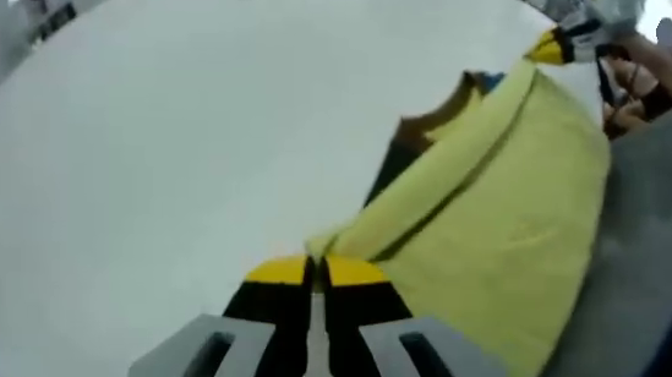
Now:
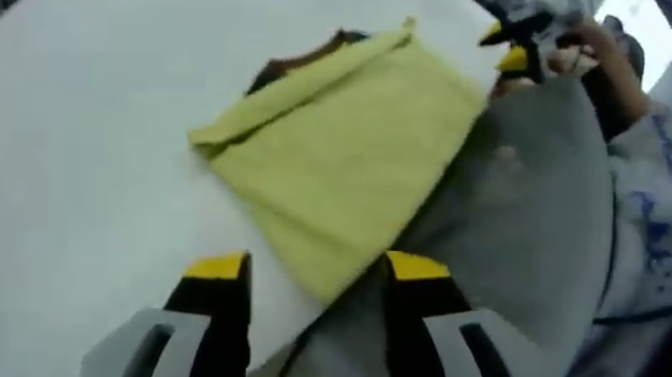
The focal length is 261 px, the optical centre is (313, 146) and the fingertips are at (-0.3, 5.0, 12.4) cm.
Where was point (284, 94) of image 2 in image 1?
[438, 180]
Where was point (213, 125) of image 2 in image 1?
[355, 237]
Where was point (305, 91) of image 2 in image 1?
[461, 171]
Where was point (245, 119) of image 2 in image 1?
[395, 224]
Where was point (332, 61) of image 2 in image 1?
[482, 120]
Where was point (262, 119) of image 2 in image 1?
[415, 220]
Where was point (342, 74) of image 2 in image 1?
[496, 137]
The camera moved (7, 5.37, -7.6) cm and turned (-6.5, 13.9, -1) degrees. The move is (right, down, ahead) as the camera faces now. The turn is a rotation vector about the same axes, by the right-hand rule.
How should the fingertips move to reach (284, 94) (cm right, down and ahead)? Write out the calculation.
Same point in image 1: (438, 180)
Lens distortion: too large to triangulate
Depth by eye ≈ 24.9 cm
Right of the camera = (x - centre x) · depth / focal length = (284 - 313) · 24.9 / 261 = -2.8 cm
Down from the camera = (y - centre y) · depth / focal length = (94 - 146) · 24.9 / 261 = -5.0 cm
Offset = (right, down, depth) - fingertips = (-2.8, -5.0, 24.9) - (-0.3, 5.0, 12.4) = (-2.5, -10.0, 12.5) cm
Between the fingers? no
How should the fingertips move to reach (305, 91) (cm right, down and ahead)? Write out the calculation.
Same point in image 1: (461, 171)
Lens distortion: too large to triangulate
Depth by eye ≈ 25.9 cm
Right of the camera = (x - centre x) · depth / focal length = (305 - 313) · 25.9 / 261 = -0.8 cm
Down from the camera = (y - centre y) · depth / focal length = (91 - 146) · 25.9 / 261 = -5.5 cm
Offset = (right, down, depth) - fingertips = (-0.8, -5.5, 25.9) - (-0.3, 5.0, 12.4) = (-0.5, -10.5, 13.5) cm
Between the fingers? no
